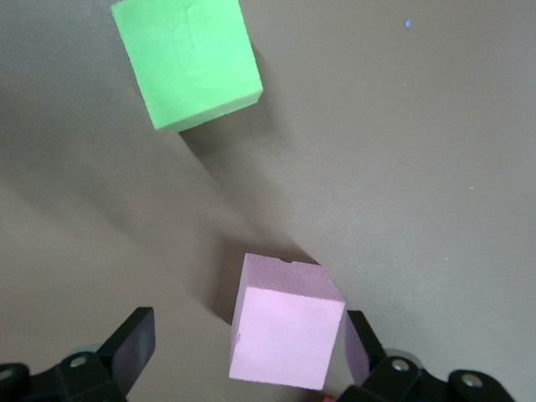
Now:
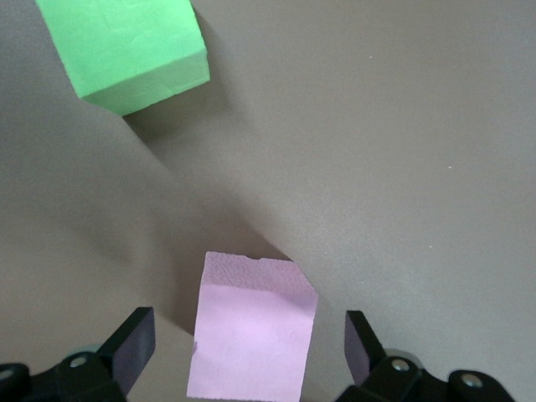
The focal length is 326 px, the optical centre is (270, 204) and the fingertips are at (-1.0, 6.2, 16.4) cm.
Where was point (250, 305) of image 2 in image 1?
[286, 306]
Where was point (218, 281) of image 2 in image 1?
[260, 285]
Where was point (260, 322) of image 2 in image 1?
[293, 321]
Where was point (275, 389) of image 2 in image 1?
[302, 376]
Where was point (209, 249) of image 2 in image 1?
[248, 250]
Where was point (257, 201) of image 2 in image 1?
[292, 211]
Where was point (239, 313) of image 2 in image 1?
[276, 313]
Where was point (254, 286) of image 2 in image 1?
[290, 291]
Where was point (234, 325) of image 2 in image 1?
[271, 322]
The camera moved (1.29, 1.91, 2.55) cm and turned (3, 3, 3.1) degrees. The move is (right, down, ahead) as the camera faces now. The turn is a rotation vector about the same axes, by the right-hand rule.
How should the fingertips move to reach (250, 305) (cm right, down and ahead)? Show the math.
In image 1: (286, 306)
Lens distortion: small
Without the rotation = (286, 306) rotated by (-3, -3, -3.1) degrees = (275, 324)
Parallax in x = 275 - 250 = 25 px
Pixels from centre = 275 - 270 = 5 px
Depth = (focal length · move right - pixels from centre · move ahead) / parallax = (326 · 1.29 - 5 · 2.55) / 25 = (420.54 - 12.75) / 25 = 407.79 / 25 = 16.3 cm
Right of the camera = (x - centre x) · depth / focal length = (250 - 270) · 16.3 / 326 = -1.0 cm
Down from the camera = (y - centre y) · depth / focal length = (305 - 204) · 16.3 / 326 = 5.1 cm
From the fingertips = (right, down, depth) - fingertips = (-1.0, 5.1, 16.3) - (-1.0, 6.2, 16.4) = (0.0, -1.1, -0.1) cm
Between the fingers? maybe
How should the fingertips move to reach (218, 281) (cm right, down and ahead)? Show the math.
In image 1: (260, 285)
Lens distortion: small
Without the rotation = (260, 285) rotated by (-3, -3, -3.1) degrees = (248, 305)
Parallax in x = 248 - 218 = 30 px
Pixels from centre = 248 - 270 = -22 px
Depth = (focal length · move right - pixels from centre · move ahead) / parallax = (326 · 1.29 - (-22) · 2.55) / 30 = (420.54 - (-56.1)) / 30 = 476.64 / 30 = 15.9 cm
Right of the camera = (x - centre x) · depth / focal length = (218 - 270) · 15.9 / 326 = -2.5 cm
Down from the camera = (y - centre y) · depth / focal length = (281 - 204) · 15.9 / 326 = 3.8 cm
From the fingertips = (right, down, depth) - fingertips = (-2.5, 3.8, 15.9) - (-1.0, 6.2, 16.4) = (-1.5, -2.4, -0.5) cm
Between the fingers? no
